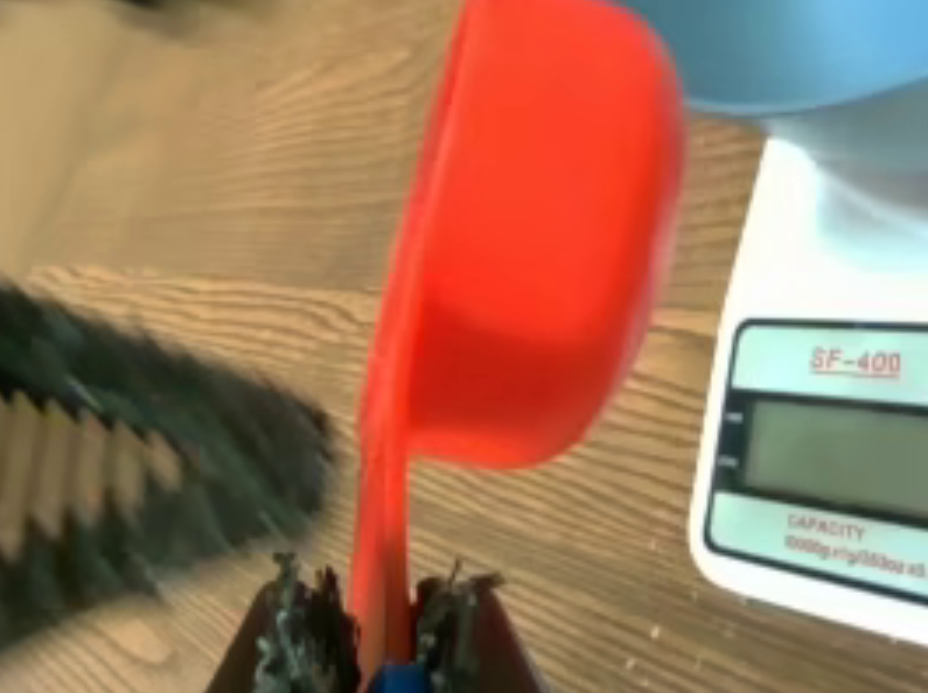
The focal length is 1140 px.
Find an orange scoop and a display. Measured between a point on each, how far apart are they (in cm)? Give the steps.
Orange scoop: at (537, 225), depth ~ 11.7 cm
Display: at (849, 456), depth ~ 24.1 cm
Difference across the image ~ 9.4 cm
Depth difference = 24.1 - 11.7 = 12.4 cm
Total distance = sqrt(difference across the image**2 + depth difference**2) = sqrt(9.4**2 + 12.4**2) = 15.6 cm
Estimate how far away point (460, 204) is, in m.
0.116
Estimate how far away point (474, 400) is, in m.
0.117
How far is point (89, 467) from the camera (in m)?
0.139
